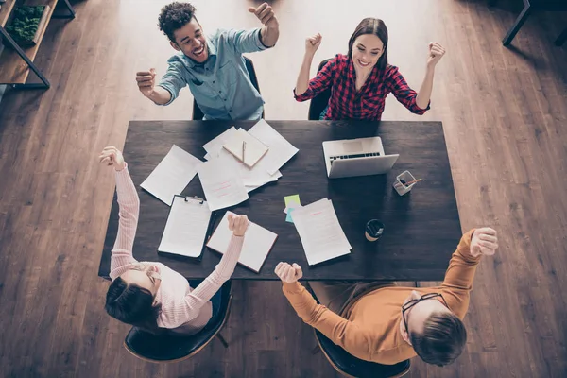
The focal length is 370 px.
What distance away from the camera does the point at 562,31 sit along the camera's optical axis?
3.36 metres

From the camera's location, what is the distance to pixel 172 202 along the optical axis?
1.87m

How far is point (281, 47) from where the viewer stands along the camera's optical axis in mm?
3402

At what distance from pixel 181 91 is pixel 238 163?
5.05 feet

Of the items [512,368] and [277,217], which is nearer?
[277,217]

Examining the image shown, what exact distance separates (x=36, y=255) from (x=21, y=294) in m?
0.27

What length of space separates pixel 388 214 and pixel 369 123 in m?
0.53

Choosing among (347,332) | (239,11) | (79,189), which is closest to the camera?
(347,332)

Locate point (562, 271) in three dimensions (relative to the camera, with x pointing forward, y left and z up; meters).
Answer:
(2.56, -1.93, -0.57)

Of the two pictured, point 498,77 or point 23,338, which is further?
point 498,77

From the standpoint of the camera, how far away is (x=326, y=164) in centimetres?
192

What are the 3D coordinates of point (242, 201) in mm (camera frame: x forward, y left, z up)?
(1867, 207, -64)

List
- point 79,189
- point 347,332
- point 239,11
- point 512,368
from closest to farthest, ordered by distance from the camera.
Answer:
point 347,332
point 512,368
point 79,189
point 239,11

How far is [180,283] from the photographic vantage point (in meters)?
1.72

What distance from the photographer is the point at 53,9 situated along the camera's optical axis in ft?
10.7

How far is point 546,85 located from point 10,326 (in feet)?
14.7

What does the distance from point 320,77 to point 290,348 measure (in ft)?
5.51

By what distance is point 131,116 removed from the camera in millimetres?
3113

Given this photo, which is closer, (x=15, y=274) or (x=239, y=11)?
(x=15, y=274)

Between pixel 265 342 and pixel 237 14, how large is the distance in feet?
9.59

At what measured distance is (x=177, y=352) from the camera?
1627mm

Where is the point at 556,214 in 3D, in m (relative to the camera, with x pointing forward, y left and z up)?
(2.73, -2.01, -0.18)

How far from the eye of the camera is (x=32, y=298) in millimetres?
2518
